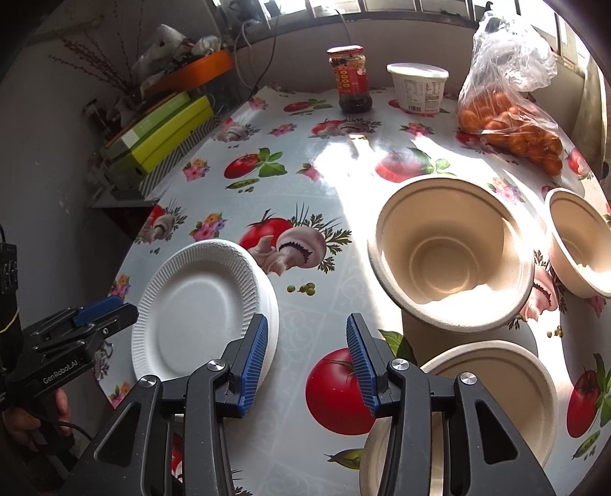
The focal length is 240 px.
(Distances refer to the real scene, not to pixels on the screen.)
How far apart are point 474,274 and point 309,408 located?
0.561ft

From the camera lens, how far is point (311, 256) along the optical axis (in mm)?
222

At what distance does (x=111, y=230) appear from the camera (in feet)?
2.731

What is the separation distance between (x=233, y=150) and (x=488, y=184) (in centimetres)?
43.0

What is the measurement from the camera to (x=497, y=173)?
219mm

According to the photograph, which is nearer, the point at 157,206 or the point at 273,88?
the point at 157,206

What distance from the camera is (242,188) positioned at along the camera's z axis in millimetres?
321

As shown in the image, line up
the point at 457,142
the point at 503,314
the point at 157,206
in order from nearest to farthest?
1. the point at 503,314
2. the point at 457,142
3. the point at 157,206

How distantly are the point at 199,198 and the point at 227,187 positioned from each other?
53 mm

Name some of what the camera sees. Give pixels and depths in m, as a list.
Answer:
- plates (198, 309): 0.206 m

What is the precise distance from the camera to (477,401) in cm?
5.2

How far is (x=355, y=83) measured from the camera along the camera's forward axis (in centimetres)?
33.1

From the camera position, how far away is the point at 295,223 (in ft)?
0.826

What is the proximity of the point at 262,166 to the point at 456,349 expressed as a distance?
1.112 feet

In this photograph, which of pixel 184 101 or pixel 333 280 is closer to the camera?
pixel 333 280

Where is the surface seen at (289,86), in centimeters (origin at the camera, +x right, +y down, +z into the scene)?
(-4.6, -50.4, 55.0)

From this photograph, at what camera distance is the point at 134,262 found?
305 mm

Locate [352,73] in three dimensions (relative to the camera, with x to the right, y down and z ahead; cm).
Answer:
(8.5, -33.0, 31.3)
